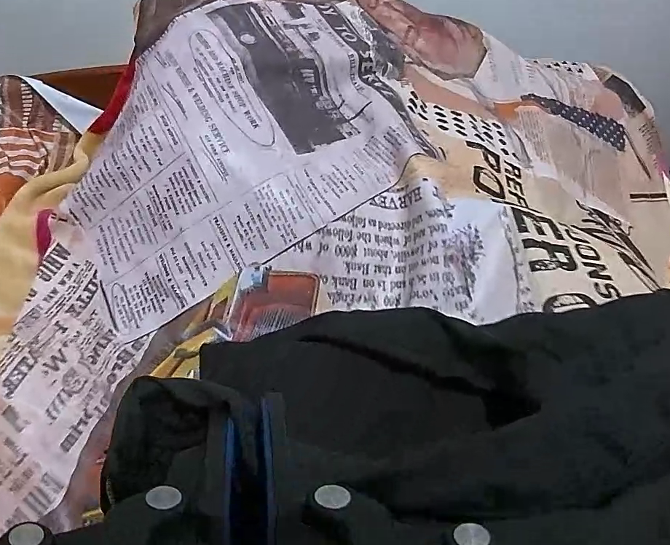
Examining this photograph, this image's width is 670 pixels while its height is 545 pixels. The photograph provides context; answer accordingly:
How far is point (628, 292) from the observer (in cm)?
26.7

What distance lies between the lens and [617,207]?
480mm

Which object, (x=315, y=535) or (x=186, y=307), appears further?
(x=186, y=307)

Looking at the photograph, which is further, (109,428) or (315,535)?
(109,428)

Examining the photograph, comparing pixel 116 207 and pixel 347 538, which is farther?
pixel 116 207

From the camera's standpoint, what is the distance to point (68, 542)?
5.8cm

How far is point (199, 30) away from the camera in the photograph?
12.59 inches

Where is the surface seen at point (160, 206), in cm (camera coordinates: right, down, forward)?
(-11.6, -4.6, 28.3)

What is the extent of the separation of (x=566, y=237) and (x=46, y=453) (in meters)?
0.378

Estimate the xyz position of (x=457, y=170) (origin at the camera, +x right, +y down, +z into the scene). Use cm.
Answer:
(10.5, -8.5, 36.1)

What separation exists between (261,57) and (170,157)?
4.58 inches

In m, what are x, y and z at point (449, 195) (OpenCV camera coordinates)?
(0.084, -0.055, 0.314)

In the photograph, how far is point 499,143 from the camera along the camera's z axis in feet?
1.391

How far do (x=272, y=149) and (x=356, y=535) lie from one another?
27.4 cm

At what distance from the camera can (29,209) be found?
0.302 metres

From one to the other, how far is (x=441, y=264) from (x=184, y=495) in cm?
24.5

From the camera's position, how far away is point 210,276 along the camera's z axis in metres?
0.283

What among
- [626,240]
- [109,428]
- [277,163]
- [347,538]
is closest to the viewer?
[347,538]

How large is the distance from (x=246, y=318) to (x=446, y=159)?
0.213 meters

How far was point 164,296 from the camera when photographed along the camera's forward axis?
277mm

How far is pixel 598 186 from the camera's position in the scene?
0.475m

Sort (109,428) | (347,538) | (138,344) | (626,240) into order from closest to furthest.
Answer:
(347,538) → (109,428) → (138,344) → (626,240)

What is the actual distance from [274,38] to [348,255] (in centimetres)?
19.8
